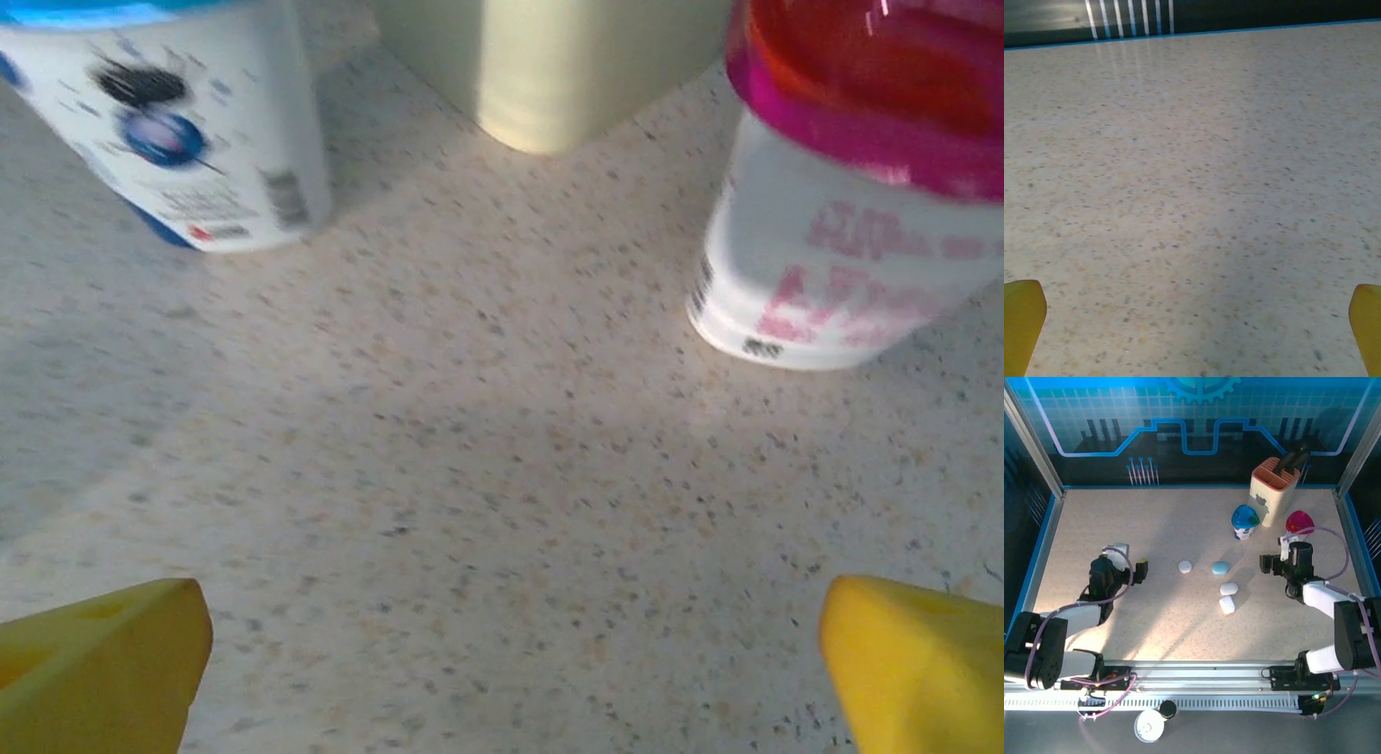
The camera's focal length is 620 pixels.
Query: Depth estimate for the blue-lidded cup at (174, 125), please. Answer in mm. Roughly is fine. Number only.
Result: 155
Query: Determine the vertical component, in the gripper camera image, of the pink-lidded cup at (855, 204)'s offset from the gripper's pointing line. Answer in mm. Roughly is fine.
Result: 51 up
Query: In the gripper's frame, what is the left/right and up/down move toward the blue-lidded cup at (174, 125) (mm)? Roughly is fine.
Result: 86 to the left and 62 up
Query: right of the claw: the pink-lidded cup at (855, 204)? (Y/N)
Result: Y
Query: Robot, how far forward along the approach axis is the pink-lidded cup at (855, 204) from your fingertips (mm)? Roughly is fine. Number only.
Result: 55
